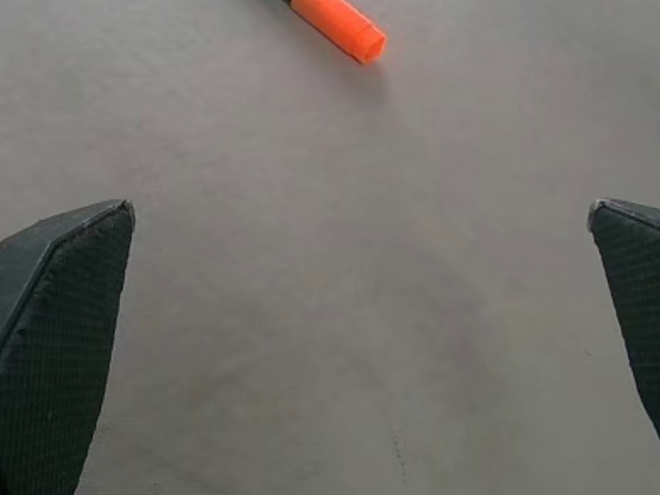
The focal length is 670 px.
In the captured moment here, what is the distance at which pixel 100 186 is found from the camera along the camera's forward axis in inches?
5.75

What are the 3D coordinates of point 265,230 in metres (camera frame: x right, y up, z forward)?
(-0.014, 0.004, 0.149)

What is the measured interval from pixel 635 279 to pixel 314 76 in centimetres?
10.7

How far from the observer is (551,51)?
0.20 metres

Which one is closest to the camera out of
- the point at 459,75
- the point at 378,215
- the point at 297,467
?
the point at 297,467

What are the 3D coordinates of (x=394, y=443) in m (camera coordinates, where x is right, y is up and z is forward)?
(0.012, -0.037, 0.131)

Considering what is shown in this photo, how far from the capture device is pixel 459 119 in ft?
0.58

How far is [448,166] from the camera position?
168mm

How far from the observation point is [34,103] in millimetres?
153

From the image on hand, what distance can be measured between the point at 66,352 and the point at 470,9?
0.549 ft

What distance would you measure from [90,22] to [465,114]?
10.3cm

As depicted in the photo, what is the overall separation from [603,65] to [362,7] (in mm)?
74

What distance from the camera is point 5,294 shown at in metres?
0.07

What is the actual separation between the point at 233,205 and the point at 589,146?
9.7cm

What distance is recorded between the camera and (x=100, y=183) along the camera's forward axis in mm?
147

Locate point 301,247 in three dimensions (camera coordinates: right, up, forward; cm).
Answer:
(-0.6, 0.0, 14.9)

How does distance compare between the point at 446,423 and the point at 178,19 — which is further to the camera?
the point at 178,19

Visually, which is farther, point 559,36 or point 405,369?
point 559,36

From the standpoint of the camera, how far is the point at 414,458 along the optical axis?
13.0cm

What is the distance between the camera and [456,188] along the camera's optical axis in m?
0.17

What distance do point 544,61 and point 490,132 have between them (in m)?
0.04

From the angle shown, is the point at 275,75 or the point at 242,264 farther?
the point at 275,75

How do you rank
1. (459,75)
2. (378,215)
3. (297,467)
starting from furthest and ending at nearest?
(459,75) > (378,215) > (297,467)
